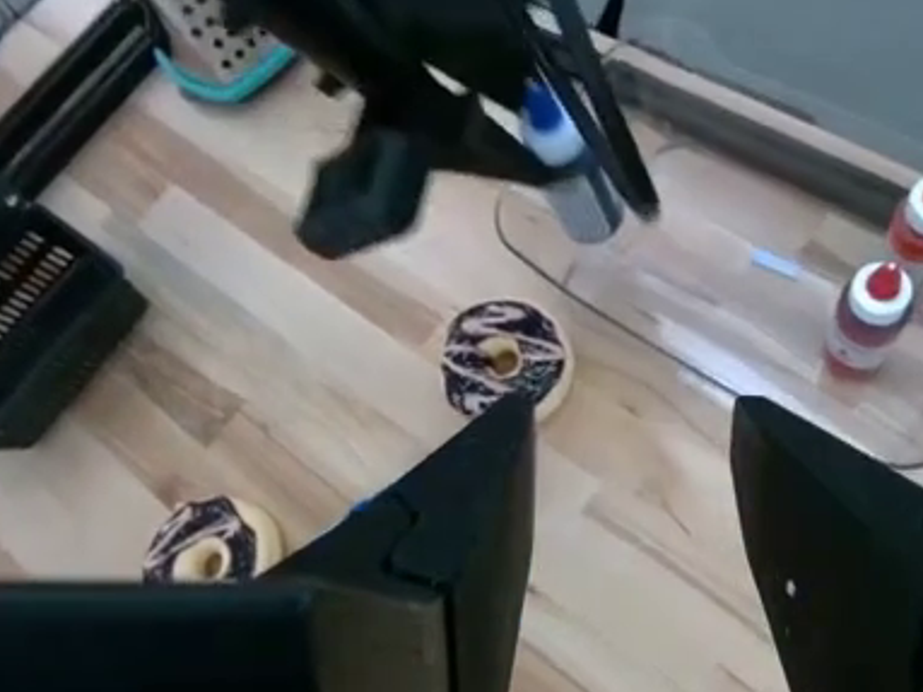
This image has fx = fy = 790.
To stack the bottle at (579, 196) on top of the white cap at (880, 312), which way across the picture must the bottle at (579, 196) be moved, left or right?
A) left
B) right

B) right

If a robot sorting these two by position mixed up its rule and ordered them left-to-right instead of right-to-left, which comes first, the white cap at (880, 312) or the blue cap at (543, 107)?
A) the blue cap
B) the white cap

A) the blue cap

